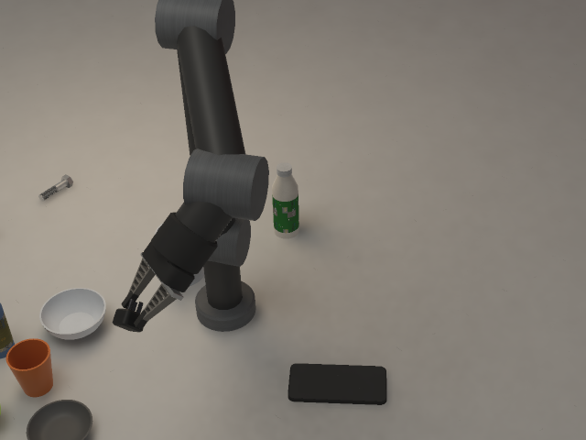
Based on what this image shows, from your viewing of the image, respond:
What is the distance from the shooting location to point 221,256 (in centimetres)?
140.8

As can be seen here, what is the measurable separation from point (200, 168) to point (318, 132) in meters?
0.959

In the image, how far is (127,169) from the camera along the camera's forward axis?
1904 millimetres

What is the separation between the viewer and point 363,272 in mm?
1621

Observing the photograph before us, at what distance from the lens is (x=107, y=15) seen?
2511mm

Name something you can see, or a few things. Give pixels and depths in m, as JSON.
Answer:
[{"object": "charger", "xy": [128, 316], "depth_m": 1.100}, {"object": "bolt", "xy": [57, 187], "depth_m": 1.827}]

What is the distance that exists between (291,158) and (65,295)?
0.618 meters

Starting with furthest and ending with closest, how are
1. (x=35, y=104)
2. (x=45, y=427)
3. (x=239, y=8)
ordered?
(x=239, y=8)
(x=35, y=104)
(x=45, y=427)

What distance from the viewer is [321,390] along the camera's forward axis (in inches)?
54.88

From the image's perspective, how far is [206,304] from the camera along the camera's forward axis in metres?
1.516

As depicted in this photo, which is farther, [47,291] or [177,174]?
[177,174]

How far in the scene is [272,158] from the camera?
192.2 centimetres

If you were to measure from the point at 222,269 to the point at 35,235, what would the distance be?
49.9 centimetres

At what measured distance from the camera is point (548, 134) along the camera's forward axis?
77.49 inches

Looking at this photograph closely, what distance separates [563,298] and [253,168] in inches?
30.07

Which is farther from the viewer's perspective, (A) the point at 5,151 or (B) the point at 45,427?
(A) the point at 5,151

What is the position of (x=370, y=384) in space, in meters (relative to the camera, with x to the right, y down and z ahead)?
(0.127, 0.269, 1.400)

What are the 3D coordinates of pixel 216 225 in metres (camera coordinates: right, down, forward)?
(-0.097, 0.008, 1.080)
